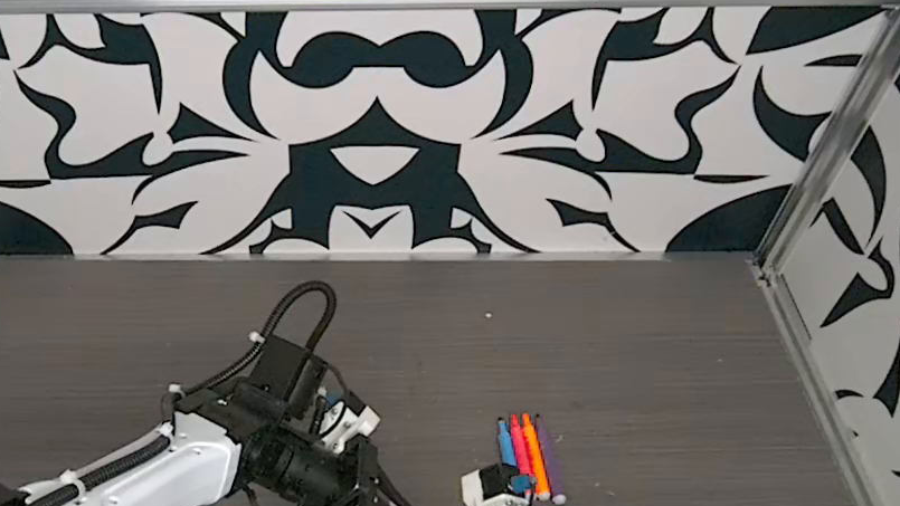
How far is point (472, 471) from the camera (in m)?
0.762
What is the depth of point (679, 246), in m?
1.265
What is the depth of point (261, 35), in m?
1.016
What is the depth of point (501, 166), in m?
1.156
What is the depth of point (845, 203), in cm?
112.6
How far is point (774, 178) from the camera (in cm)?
116.5
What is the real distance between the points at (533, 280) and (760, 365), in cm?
32.6
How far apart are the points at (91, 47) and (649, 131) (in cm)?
72.2
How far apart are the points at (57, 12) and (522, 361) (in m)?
0.715
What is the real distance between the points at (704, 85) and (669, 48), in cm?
7.7
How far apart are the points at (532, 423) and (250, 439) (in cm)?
48.8
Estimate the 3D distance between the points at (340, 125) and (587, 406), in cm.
48.2
